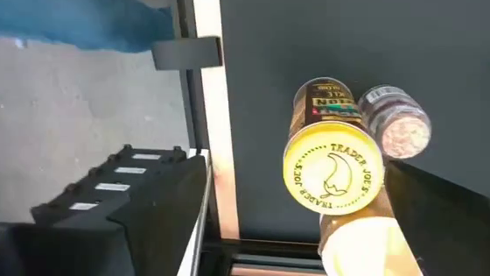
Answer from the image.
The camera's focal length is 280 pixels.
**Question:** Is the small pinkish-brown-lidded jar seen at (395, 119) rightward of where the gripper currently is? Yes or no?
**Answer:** Yes

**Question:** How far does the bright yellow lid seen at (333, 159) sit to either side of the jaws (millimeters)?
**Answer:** My estimate is 20 mm to the right.

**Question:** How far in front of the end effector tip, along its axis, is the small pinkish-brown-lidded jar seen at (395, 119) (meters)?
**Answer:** 0.074 m ahead.

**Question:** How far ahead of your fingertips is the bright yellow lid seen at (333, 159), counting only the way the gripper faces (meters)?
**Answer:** Estimated 0.027 m.

